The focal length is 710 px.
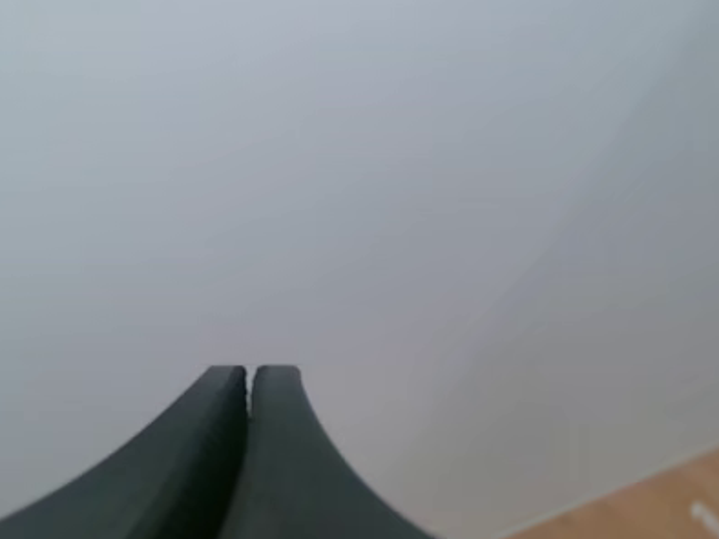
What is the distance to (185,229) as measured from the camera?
59.0cm

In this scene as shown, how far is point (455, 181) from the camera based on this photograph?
0.626 metres

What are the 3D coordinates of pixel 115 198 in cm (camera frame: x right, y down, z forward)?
(-20.0, -5.9, 57.0)

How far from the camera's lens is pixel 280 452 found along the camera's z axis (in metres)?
0.089

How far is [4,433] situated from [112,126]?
289 millimetres

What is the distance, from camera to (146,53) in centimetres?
53.7

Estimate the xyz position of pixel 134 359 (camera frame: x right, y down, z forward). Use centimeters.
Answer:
(-19.8, 7.8, 61.9)

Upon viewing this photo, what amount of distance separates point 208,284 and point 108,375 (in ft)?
0.396

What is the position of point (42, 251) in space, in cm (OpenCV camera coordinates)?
(-26.2, -1.5, 57.3)

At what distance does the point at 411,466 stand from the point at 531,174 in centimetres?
30.3

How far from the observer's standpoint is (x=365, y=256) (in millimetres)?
631

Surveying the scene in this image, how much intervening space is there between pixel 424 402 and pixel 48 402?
0.341m

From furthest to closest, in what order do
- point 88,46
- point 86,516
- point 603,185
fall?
1. point 603,185
2. point 88,46
3. point 86,516

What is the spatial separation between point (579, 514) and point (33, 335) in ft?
1.825

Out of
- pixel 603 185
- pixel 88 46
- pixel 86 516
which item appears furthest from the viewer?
pixel 603 185

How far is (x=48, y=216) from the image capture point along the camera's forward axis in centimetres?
56.4

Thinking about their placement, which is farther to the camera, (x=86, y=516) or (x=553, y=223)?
(x=553, y=223)

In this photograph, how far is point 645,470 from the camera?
0.760m

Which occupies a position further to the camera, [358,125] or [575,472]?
[575,472]

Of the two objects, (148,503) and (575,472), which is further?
(575,472)

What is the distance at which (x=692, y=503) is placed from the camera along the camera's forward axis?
0.712 meters

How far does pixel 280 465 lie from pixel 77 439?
0.612 m

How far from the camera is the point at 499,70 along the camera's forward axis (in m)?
0.599
